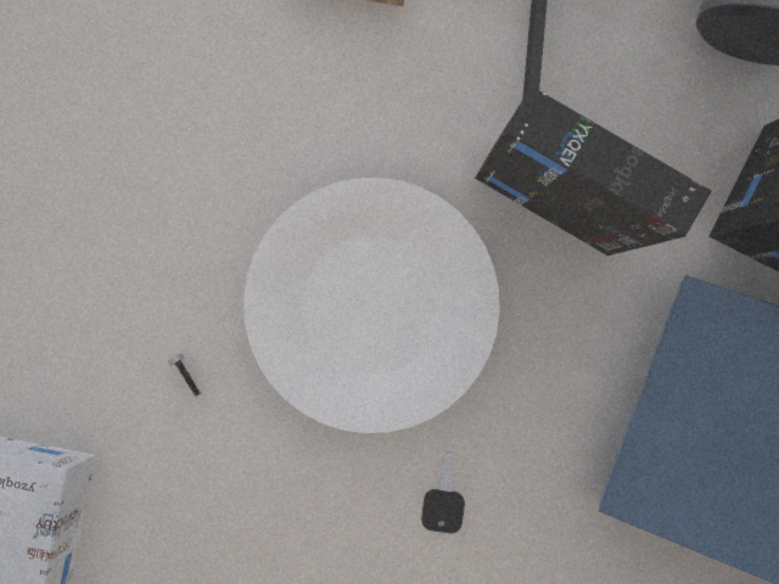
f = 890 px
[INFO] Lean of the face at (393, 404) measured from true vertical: 59 deg
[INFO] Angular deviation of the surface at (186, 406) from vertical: 90 deg
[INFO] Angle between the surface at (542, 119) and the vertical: 90 deg
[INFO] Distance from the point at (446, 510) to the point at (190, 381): 7 in
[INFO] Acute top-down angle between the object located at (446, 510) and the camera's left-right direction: 82 deg
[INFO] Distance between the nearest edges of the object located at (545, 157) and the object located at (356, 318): 1 in
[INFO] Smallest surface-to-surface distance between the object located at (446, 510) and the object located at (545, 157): 6 in
